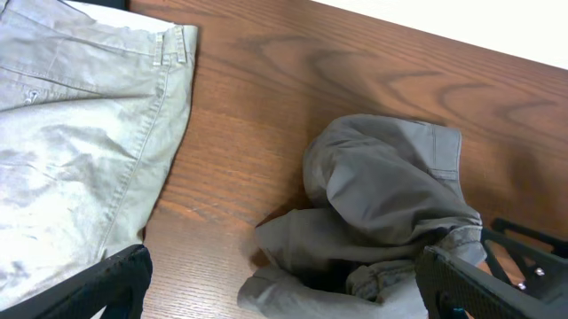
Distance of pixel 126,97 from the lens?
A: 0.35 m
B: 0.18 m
A
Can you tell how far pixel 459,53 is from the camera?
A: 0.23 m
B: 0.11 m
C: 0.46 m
C
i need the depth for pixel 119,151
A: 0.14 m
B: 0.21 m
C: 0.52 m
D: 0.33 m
D
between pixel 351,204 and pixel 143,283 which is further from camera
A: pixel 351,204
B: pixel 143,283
A
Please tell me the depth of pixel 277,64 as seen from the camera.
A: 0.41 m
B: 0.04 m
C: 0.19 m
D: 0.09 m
A
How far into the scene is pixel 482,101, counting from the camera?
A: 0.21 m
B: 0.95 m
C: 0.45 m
C
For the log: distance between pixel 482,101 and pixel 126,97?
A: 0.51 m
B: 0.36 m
A
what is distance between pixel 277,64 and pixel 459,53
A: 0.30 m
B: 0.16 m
A
